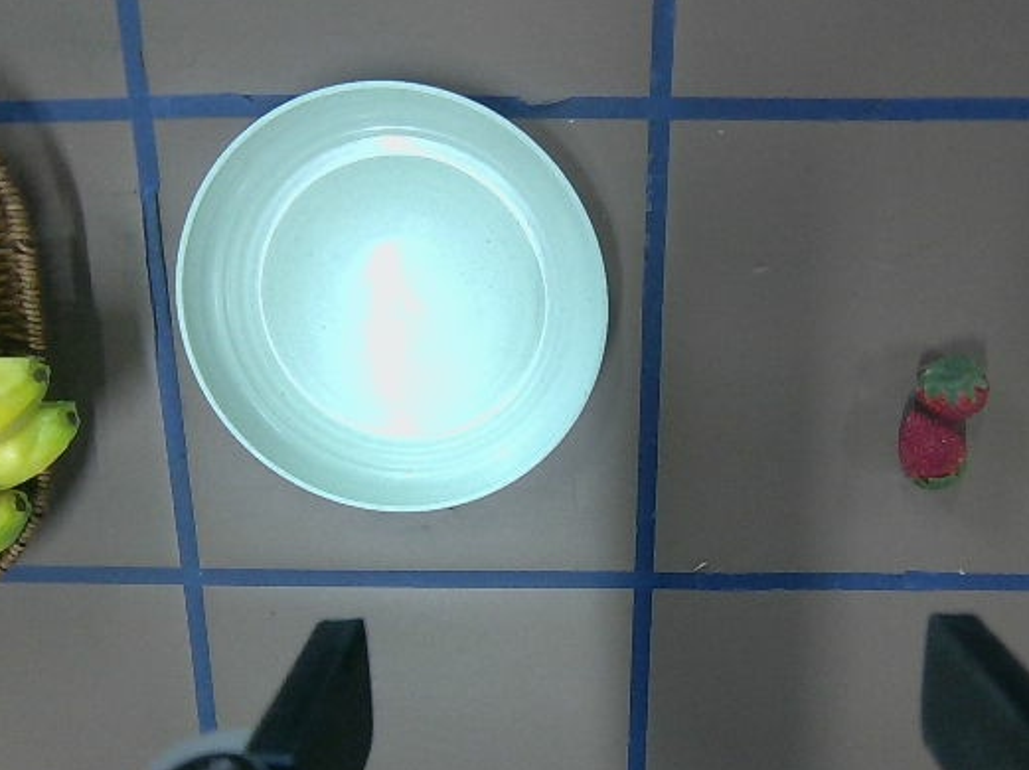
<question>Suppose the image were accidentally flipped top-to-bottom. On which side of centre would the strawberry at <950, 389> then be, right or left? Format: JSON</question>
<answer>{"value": "right"}</answer>
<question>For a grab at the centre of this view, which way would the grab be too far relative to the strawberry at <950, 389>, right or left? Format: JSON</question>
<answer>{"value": "left"}</answer>
